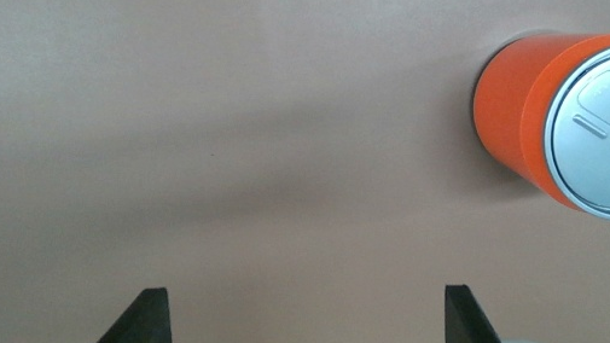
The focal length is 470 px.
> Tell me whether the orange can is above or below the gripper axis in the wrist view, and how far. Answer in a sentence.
Jog 1.3 in up.
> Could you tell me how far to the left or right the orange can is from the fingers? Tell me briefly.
Close to 10.1 in to the right.
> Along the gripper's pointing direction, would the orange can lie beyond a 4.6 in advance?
yes
